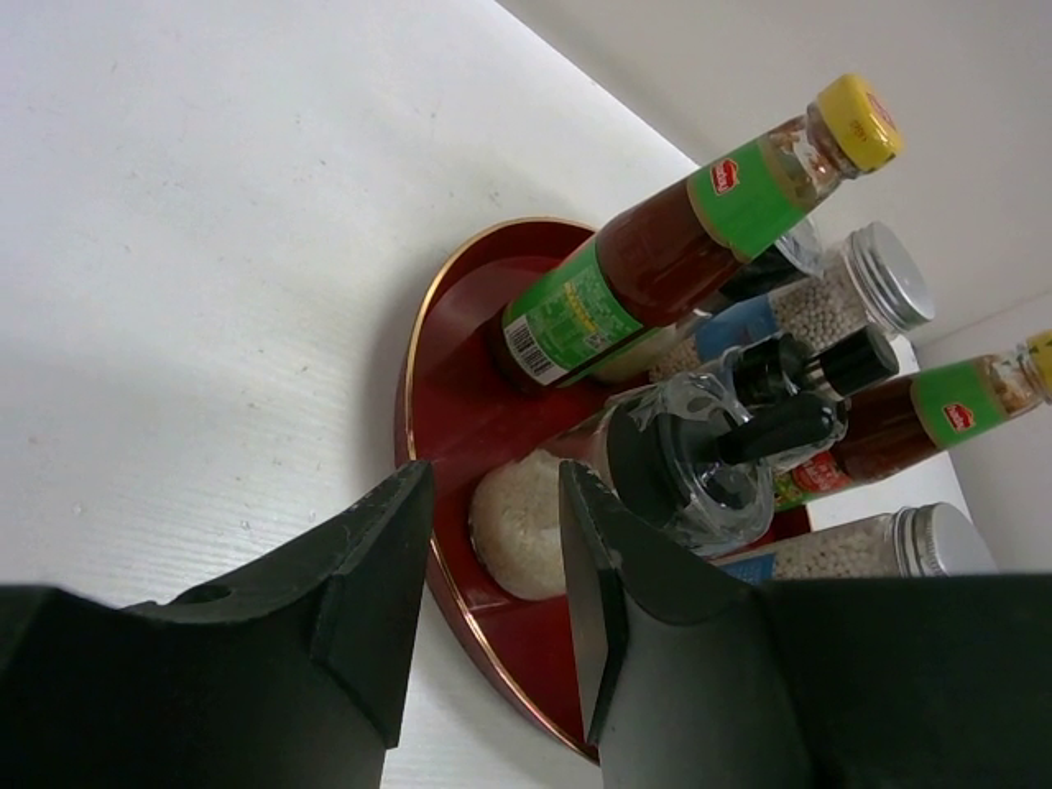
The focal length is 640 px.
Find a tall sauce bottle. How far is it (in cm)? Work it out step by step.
Pixel: (674, 247)
Edge pixels: (498, 367), (884, 110)
Size in the image = √((884 - 498)² + (367 - 110)²) = 464 px
Actual size ≈ 18.7 cm
Depth = focal length · actual size / size in the image = 640 · 18.7 / 464 = 25.8 cm
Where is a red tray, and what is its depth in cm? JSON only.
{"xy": [462, 419], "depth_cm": 29.9}
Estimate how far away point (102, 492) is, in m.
0.199
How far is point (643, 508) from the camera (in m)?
0.208
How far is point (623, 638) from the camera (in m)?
0.064
